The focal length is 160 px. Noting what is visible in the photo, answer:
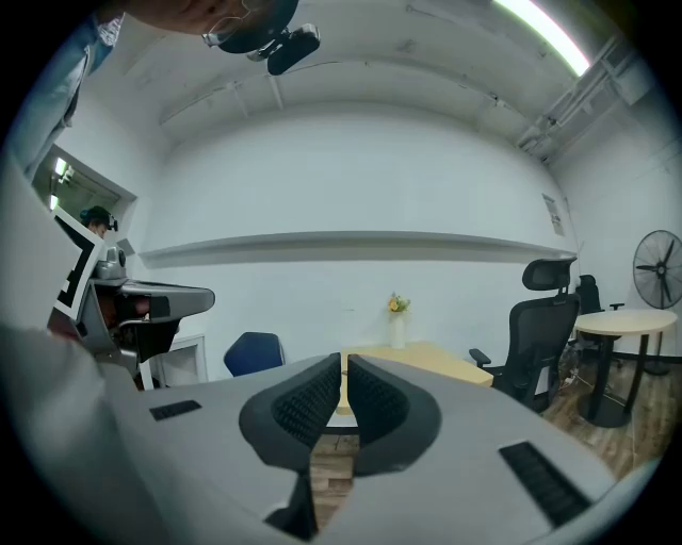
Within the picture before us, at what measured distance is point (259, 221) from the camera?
1051mm

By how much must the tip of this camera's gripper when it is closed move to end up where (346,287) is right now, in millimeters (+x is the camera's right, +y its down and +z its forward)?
(32, 58, 1035)

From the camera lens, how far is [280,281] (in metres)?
1.15

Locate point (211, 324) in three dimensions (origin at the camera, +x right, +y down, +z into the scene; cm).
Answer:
(-109.9, 43.2, 108.6)

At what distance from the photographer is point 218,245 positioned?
1.14 meters

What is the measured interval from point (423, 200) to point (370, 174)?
45.2 centimetres

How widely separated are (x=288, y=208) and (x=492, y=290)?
1.84 meters

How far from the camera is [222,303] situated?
111.4cm

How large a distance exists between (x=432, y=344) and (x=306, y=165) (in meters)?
1.64

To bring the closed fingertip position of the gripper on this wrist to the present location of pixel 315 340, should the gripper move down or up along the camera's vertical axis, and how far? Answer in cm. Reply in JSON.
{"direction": "down", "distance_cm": 43.0}

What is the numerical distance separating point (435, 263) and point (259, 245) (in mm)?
1403

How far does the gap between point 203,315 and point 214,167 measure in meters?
1.40

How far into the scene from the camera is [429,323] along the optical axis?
110.0cm

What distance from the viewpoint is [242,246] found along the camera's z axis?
1.19 metres

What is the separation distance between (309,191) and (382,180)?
0.55m

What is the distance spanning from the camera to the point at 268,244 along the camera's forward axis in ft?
3.90

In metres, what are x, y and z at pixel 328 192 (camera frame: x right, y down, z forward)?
(-0.105, -0.579, 1.082)

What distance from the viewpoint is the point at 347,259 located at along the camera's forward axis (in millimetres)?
1172

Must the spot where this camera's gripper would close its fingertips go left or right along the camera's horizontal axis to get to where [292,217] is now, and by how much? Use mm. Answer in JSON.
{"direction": "left", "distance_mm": 345}

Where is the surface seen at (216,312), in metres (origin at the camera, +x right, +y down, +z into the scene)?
(-1.040, 0.329, 1.102)

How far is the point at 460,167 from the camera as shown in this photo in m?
1.14

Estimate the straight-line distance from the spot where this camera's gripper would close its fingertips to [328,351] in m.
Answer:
1.10

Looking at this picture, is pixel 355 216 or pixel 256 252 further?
pixel 256 252
